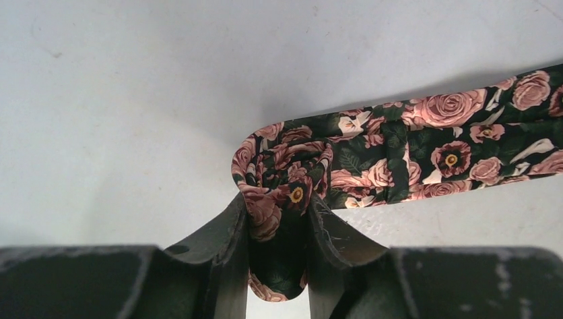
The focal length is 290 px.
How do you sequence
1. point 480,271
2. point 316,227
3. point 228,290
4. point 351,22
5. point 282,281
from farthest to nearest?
point 351,22 > point 282,281 > point 316,227 > point 228,290 > point 480,271

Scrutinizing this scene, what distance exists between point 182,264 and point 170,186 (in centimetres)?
14.4

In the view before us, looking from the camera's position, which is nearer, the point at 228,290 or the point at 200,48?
the point at 228,290

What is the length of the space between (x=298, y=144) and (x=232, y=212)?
0.214 feet

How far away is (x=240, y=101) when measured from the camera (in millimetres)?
157

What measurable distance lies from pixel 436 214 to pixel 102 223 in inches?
8.68

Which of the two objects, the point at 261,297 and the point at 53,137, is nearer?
the point at 261,297

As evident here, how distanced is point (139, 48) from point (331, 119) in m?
0.105

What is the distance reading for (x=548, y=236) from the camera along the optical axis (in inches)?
8.22

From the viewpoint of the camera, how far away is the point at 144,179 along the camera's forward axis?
0.173 meters

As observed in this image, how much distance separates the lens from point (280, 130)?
158 millimetres

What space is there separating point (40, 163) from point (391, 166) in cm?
20.0

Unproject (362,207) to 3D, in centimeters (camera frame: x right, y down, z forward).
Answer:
(5.3, 3.2, 19.0)

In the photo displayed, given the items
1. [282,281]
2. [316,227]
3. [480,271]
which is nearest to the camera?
[480,271]

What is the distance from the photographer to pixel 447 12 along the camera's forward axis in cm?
14.4

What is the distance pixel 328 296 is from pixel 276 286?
0.173 feet

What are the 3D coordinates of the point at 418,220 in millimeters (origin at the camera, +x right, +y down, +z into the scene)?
(94, 42, 197)

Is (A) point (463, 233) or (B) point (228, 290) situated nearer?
(B) point (228, 290)

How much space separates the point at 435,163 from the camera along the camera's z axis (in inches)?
6.45

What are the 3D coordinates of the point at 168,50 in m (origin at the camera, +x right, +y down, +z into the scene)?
(-0.057, -0.055, 0.145)

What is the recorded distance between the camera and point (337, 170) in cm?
16.4

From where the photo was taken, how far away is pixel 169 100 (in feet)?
0.510

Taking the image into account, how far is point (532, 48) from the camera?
6.05 inches
